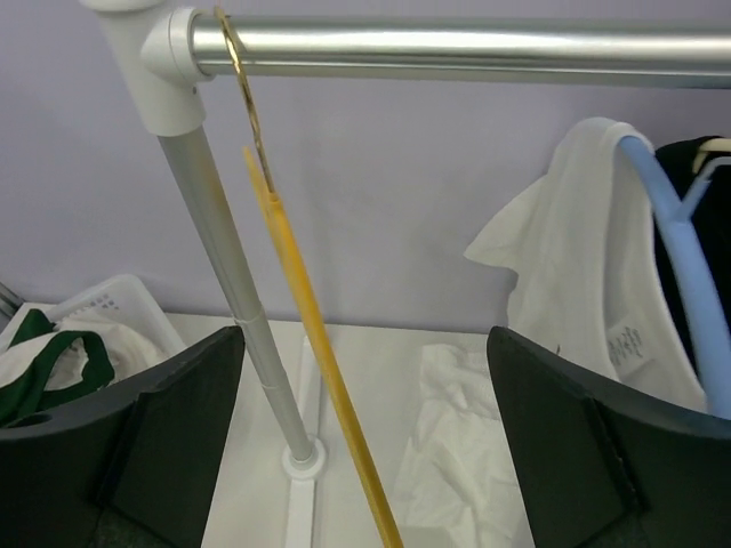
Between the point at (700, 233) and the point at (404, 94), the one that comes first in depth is the point at (700, 233).
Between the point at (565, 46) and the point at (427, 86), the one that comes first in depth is the point at (565, 46).
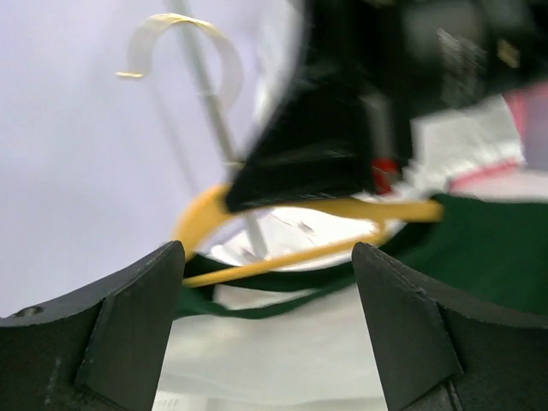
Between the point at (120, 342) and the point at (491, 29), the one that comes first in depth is the point at (120, 342).
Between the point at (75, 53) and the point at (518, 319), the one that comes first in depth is the point at (518, 319).
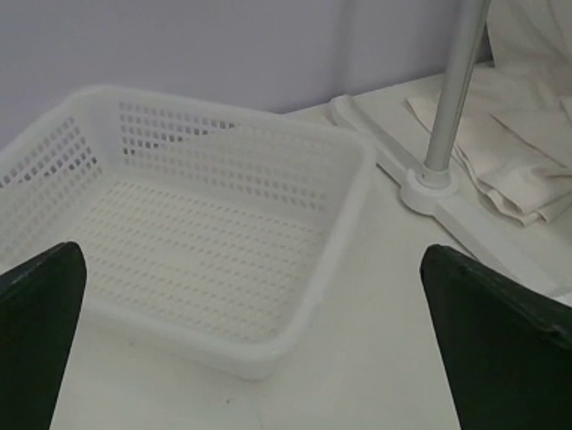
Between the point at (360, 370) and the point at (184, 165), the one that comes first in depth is the point at (360, 370).
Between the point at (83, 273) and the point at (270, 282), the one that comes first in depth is the point at (83, 273).
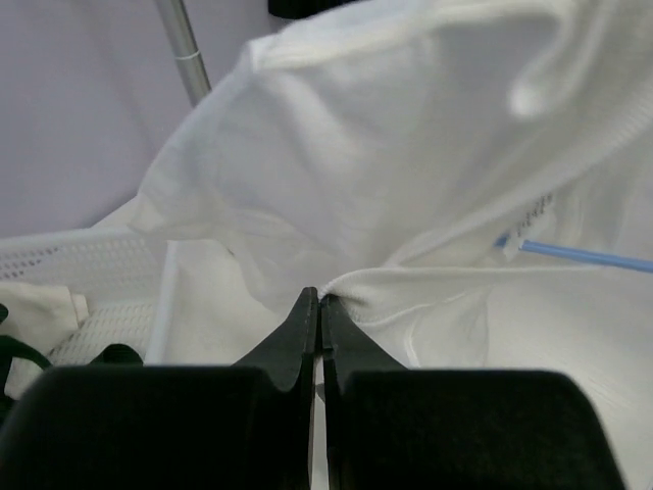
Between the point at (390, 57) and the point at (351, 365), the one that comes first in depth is the point at (351, 365).
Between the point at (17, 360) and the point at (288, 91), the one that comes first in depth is the point at (288, 91).
